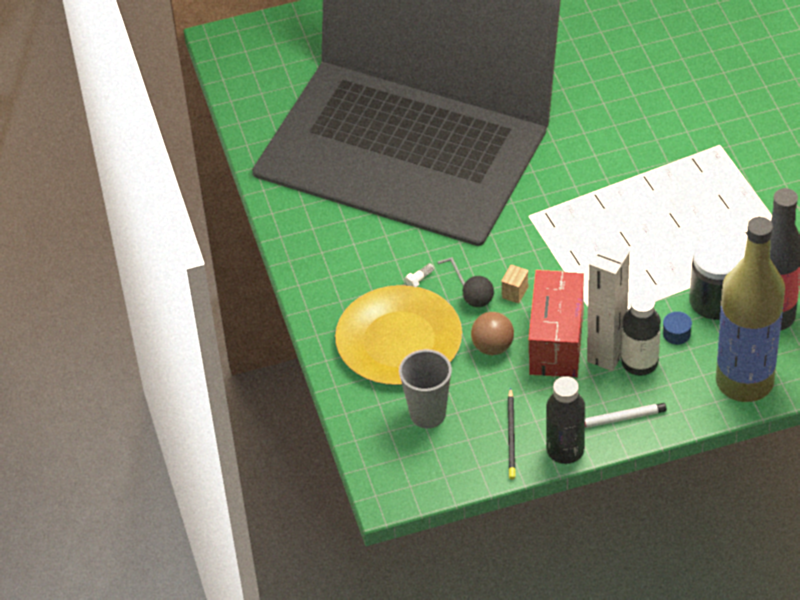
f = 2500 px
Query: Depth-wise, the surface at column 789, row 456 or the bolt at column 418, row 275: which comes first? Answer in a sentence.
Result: Looking at the surface at column 789, row 456 and the bolt at column 418, row 275, what sits nearer the lens is the bolt at column 418, row 275.
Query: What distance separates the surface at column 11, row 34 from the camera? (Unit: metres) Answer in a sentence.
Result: The picture puts the surface at column 11, row 34 at a depth of 4.90 meters.
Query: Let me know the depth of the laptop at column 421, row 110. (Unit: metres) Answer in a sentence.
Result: The laptop at column 421, row 110 appears at a camera distance of 3.55 meters.
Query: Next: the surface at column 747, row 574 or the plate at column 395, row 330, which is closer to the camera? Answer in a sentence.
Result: Comparing the surface at column 747, row 574 with the plate at column 395, row 330, the nearer to the camera is the plate at column 395, row 330.
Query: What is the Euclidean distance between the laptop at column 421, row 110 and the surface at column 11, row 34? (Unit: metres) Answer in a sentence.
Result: In the real scene, the laptop at column 421, row 110 and the surface at column 11, row 34 are separated by 1.59 meters, point to point.
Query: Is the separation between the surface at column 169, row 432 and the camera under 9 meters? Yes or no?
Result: yes
